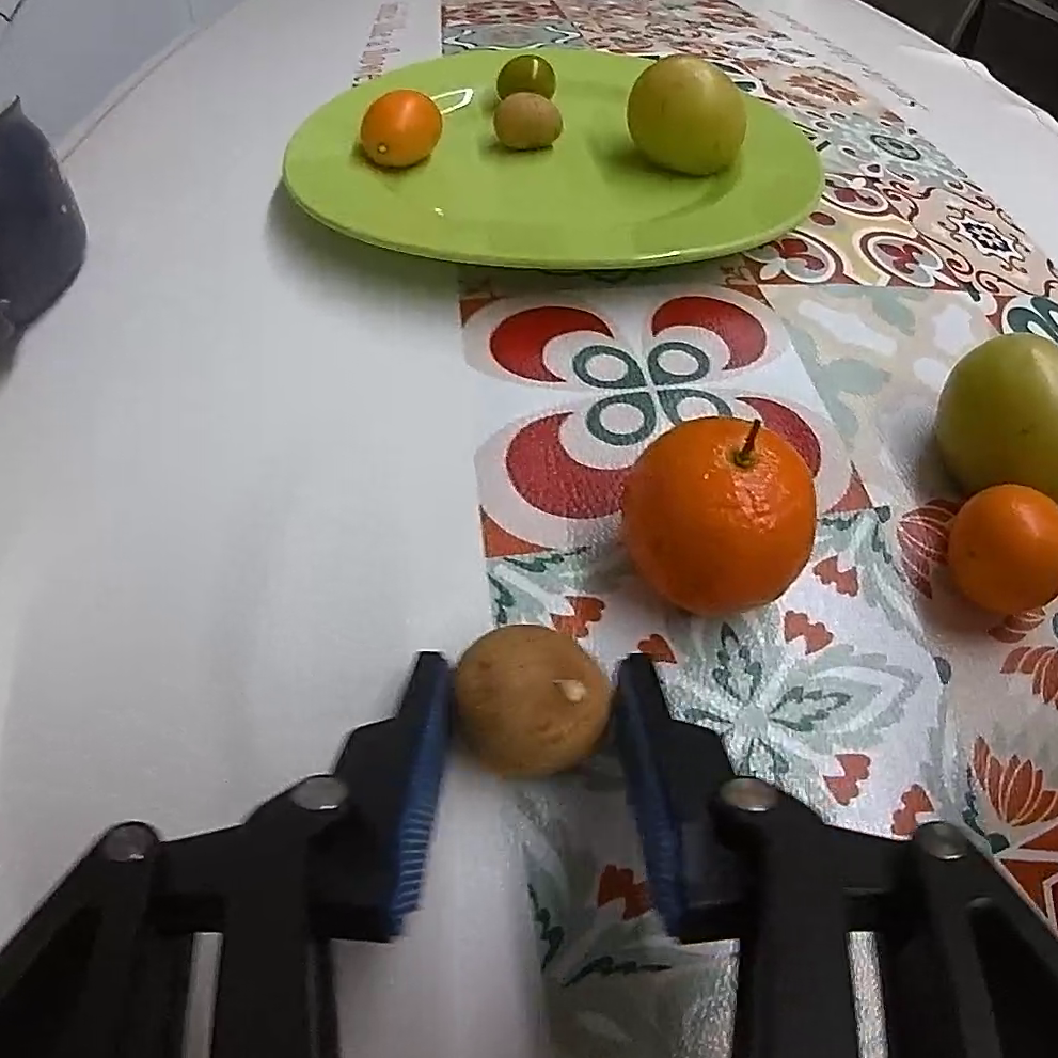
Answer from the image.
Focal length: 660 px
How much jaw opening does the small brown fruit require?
Just about 1.0 in.
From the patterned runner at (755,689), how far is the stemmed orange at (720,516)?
Straight line: 1.6 in.
